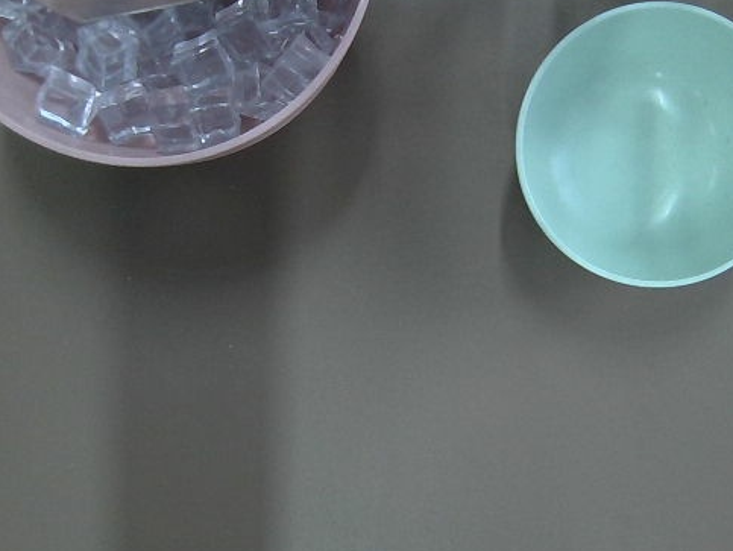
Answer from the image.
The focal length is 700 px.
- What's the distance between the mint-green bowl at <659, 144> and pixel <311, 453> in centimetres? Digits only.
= 25.6
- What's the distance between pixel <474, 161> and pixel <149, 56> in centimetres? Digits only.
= 17.5
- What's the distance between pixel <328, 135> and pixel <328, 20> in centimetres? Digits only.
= 7.3
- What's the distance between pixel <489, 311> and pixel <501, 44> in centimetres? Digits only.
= 14.8
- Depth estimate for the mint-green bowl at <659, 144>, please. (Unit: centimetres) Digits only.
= 38.3
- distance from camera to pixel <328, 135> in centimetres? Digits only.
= 39.2
